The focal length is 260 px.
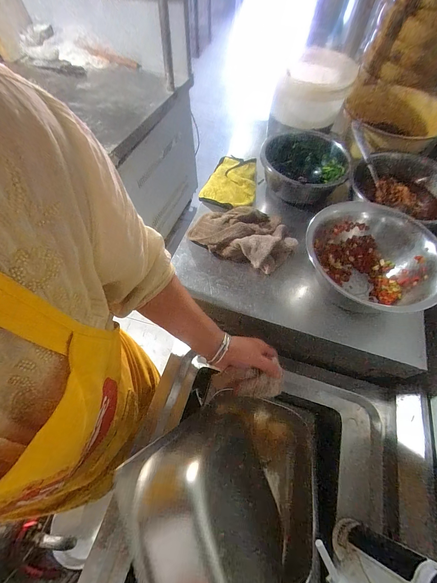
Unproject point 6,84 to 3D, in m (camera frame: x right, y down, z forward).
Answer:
(-0.132, -0.129, 0.164)

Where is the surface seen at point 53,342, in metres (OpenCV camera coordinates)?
(-0.141, 0.044, 0.224)

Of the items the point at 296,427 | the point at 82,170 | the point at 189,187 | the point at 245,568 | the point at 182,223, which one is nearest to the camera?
the point at 82,170

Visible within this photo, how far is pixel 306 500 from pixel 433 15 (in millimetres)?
1074

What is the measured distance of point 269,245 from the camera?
1.695 ft

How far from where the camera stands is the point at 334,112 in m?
0.624

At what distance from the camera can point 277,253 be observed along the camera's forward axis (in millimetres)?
524

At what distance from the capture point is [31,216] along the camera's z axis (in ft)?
0.608

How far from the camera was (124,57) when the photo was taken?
1212mm

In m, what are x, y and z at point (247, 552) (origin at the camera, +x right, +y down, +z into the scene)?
(0.055, 0.486, 0.488)

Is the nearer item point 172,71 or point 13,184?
point 13,184

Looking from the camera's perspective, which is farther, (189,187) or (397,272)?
(189,187)

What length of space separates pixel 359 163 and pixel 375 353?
1.340ft

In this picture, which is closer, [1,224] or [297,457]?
[1,224]

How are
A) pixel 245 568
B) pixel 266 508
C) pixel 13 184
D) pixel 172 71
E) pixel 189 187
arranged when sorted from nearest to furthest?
pixel 13 184 → pixel 245 568 → pixel 266 508 → pixel 172 71 → pixel 189 187

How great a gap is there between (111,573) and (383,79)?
4.045 feet

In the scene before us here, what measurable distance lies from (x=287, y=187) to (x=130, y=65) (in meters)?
1.176

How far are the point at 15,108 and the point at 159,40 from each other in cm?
139.9

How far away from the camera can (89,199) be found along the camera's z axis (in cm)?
22.6

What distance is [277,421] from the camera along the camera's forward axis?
2.039ft

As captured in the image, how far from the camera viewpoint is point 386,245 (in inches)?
20.49

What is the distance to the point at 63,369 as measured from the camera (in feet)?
0.783

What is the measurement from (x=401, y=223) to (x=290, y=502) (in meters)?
0.595
